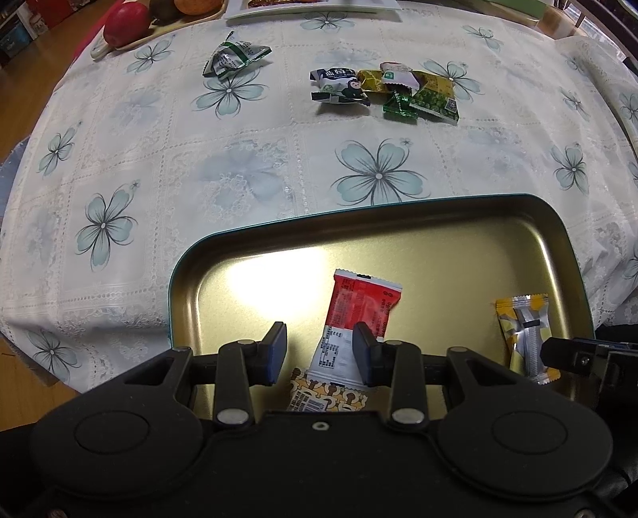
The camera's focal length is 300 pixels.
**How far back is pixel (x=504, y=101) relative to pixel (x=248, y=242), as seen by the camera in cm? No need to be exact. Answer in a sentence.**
That's about 8 centimeters.

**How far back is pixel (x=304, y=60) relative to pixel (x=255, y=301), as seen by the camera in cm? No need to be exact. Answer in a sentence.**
That's about 8 centimeters.

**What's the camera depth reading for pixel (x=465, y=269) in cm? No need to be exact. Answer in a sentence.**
I'd estimate 21 centimeters.

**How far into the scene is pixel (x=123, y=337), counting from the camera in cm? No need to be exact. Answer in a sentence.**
Pixel (x=123, y=337) sits about 22 centimeters away.

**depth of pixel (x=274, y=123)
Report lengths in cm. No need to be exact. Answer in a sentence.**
The camera is 25 centimeters from pixel (x=274, y=123).

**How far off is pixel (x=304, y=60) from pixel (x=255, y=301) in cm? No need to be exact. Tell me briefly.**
Straight line: 27 centimeters.

